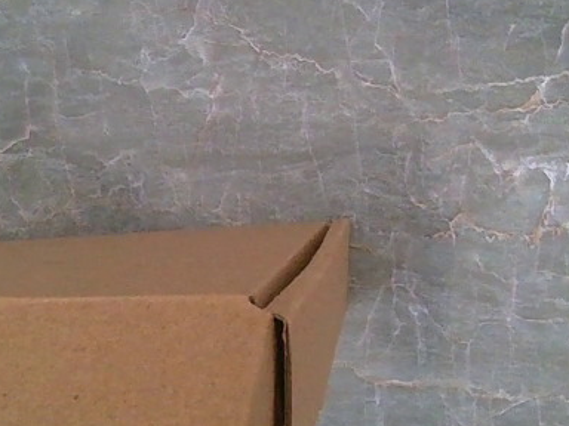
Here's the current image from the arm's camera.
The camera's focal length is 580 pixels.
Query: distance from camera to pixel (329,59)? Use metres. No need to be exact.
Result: That's 0.23 metres.
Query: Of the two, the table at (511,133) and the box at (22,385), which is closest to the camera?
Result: Should be the box.
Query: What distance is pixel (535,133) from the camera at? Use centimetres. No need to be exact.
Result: Pixel (535,133) sits about 22 centimetres away.
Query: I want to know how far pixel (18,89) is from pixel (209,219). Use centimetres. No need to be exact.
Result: Estimated: 11 centimetres.
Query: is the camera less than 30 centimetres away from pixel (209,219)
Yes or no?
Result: Yes.
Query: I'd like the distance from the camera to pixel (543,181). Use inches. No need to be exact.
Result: It's about 9 inches away.
